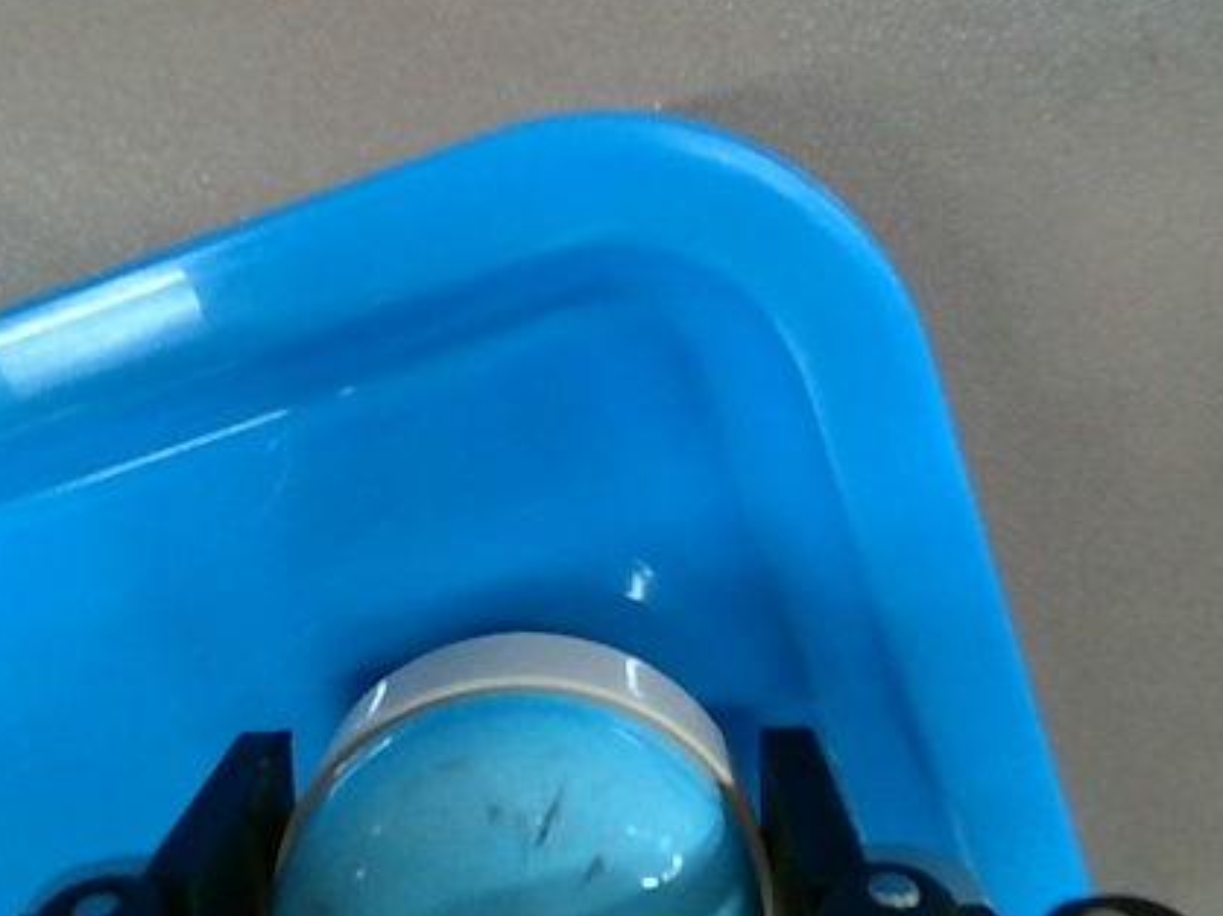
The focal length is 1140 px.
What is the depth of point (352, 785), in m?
0.13
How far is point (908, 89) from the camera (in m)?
0.15
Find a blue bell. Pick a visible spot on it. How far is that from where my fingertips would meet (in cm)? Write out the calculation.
Where the fingertips would meet: pixel (523, 774), depth: about 16.4 cm
Blue bell: pixel (528, 870), depth: about 11.8 cm
Ahead = object depth - fingertip depth = 11.8 - 16.4 = -4.6 cm
Right of the fingertips: about 0.4 cm
Down from the fingertips: about -0.6 cm
Straight-line distance = sqrt(ahead^2 + right^2 + down^2) = sqrt((-4.6)^2 + 0.4^2 + (-0.6)^2) = 4.7 cm
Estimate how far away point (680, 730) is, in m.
0.14
